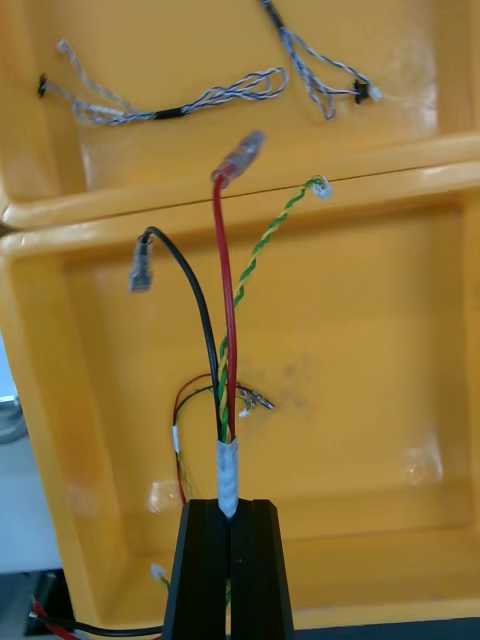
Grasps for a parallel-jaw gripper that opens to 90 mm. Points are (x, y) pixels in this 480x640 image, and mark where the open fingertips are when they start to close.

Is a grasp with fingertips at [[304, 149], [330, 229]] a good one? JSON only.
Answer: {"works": true}

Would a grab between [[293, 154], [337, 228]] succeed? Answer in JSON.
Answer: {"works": true}

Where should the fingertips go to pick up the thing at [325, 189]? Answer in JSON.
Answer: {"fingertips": [[291, 152], [337, 231]]}

